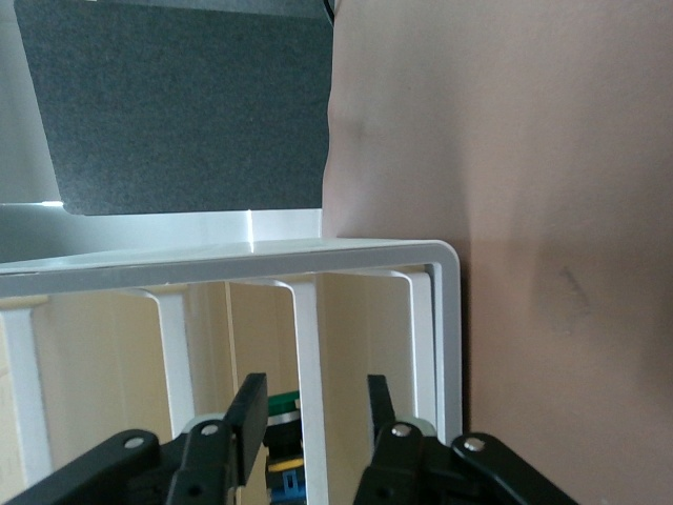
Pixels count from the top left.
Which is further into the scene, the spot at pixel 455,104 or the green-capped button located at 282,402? the green-capped button located at 282,402
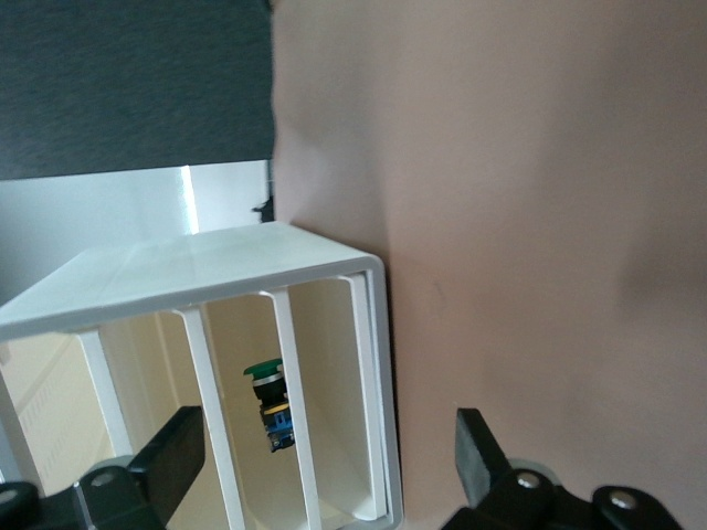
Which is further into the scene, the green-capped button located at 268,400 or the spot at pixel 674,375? the green-capped button located at 268,400
